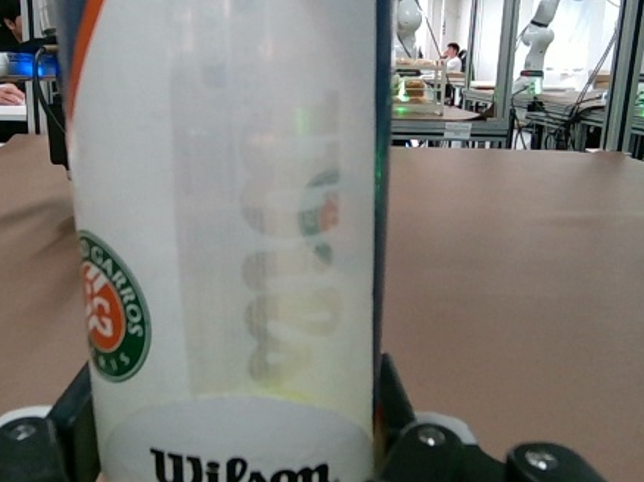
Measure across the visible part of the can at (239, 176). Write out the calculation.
Real size: about 6.1 cm
Edges: (71, 176), (385, 176)
Apparent size = 385 - 71 = 314 px
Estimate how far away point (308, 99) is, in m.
0.099
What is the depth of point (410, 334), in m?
0.359
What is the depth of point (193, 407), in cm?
10.9
